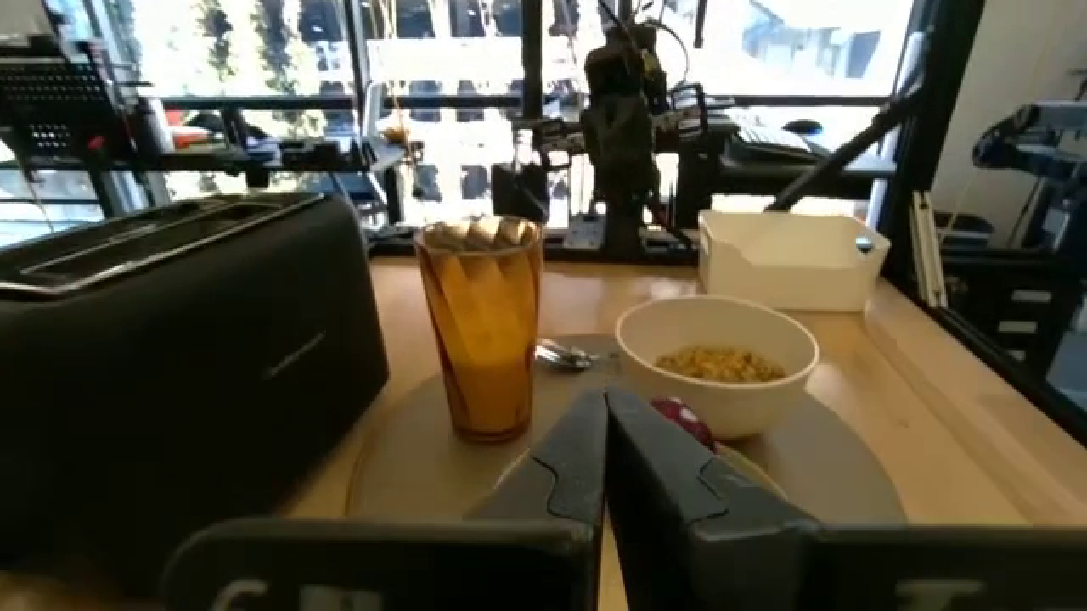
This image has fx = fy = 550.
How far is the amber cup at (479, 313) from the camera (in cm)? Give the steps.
Actual span ≈ 16.6 cm
Edge pixels: (479, 219), (479, 440)
Span in pixels = 440 - 219 = 221 px
Distance = focal length · actual span / span in pixels = 550 · 16.6 / 221 = 41.3 cm
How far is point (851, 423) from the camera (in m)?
0.441
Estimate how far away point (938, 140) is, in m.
0.661
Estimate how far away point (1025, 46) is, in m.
2.733
